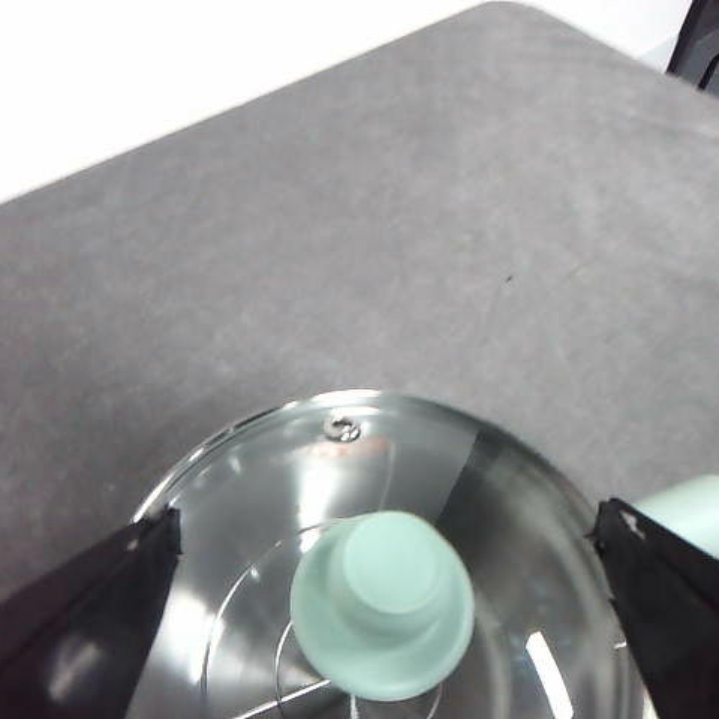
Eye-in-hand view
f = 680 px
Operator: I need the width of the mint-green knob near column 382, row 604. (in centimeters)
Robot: To fit around the mint-green knob near column 382, row 604, the fingers should spread 4.9 centimeters.
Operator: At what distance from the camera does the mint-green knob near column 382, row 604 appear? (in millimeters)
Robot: Relative to the camera, the mint-green knob near column 382, row 604 sits at a depth of 164 millimeters.
